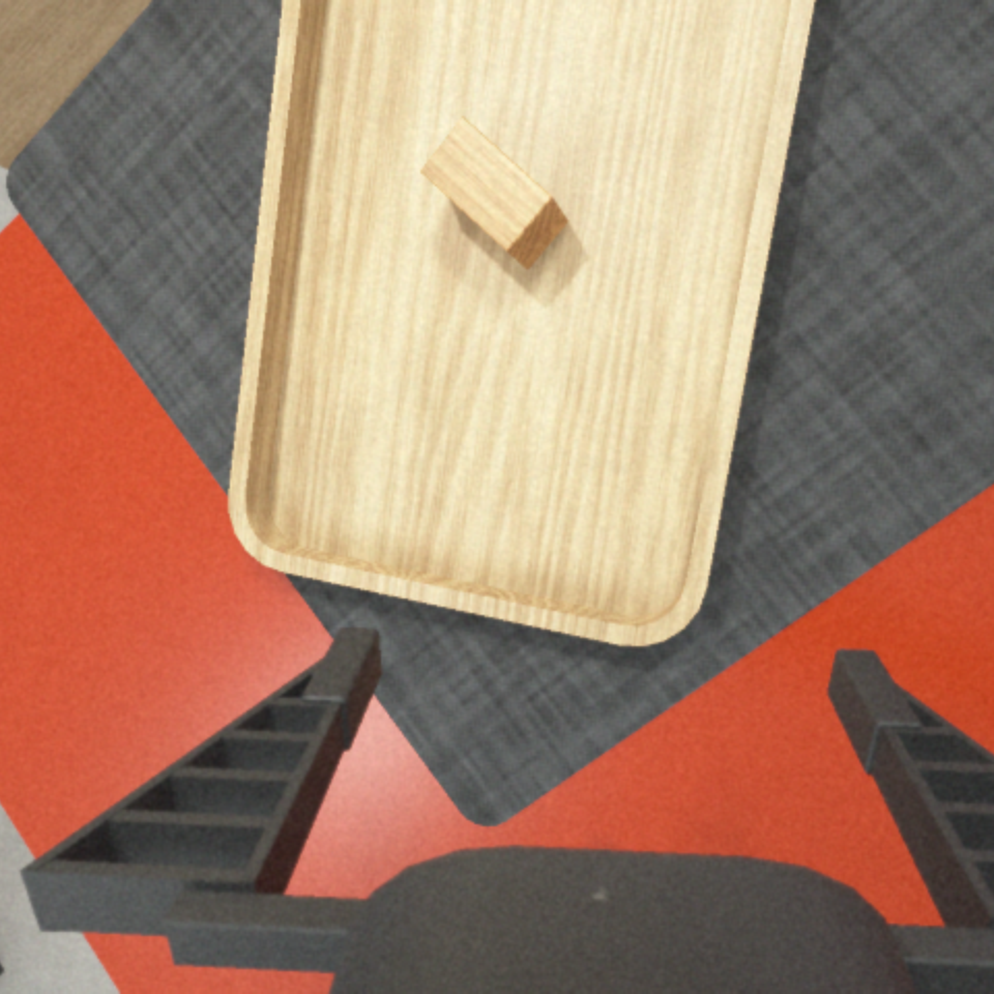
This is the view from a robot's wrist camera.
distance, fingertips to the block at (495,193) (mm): 175
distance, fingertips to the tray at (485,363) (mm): 161
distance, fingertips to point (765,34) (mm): 238
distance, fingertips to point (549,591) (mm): 126
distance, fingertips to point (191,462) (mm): 246
